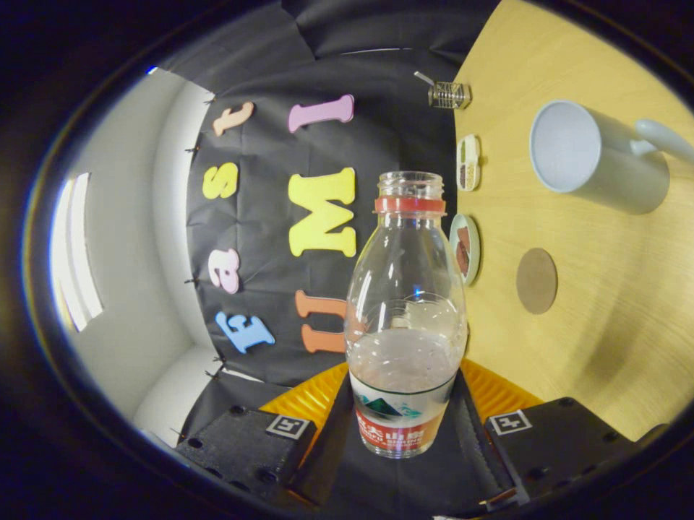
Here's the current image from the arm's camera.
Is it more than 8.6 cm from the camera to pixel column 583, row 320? yes
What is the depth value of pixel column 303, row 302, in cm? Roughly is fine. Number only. 95
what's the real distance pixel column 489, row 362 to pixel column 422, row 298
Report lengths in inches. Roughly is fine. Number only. 18
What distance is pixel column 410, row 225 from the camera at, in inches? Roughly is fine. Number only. 4
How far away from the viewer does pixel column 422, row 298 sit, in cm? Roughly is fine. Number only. 9
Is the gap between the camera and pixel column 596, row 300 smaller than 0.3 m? yes
